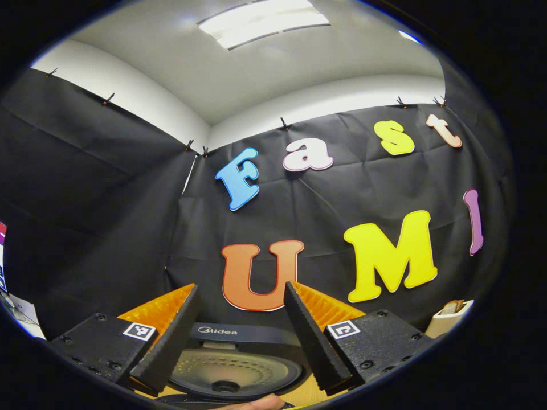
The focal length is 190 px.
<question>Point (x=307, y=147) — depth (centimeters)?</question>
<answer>77.8 centimeters</answer>
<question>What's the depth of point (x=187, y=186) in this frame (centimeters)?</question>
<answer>92.1 centimeters</answer>
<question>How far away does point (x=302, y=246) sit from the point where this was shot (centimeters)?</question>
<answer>59.4 centimeters</answer>
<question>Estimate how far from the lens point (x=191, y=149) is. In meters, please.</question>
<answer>1.029 meters</answer>
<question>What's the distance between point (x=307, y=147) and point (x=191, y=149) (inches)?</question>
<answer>29.1 inches</answer>
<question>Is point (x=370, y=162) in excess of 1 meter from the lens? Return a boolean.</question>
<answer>false</answer>
